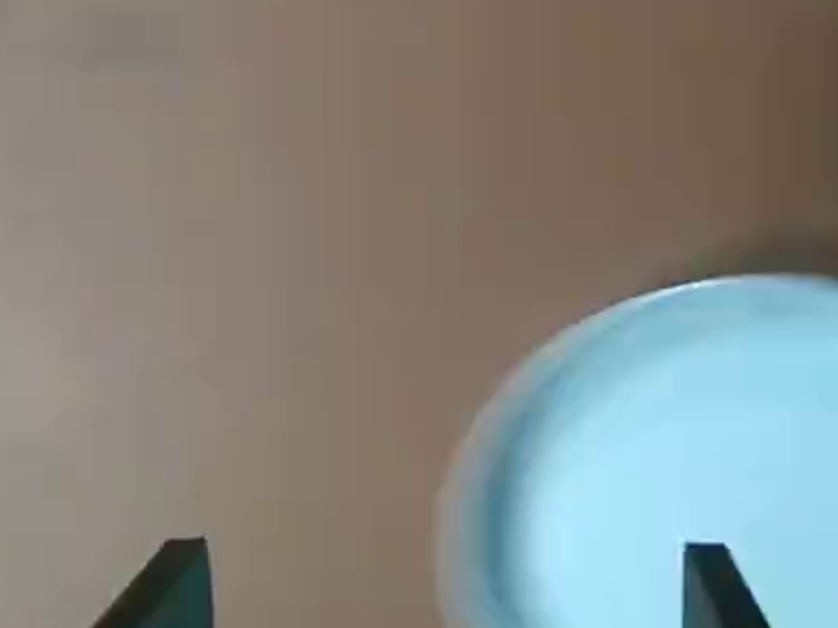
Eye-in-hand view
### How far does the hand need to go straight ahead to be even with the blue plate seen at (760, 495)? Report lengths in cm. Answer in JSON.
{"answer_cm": 12.6}

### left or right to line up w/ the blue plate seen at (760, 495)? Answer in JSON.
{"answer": "right"}

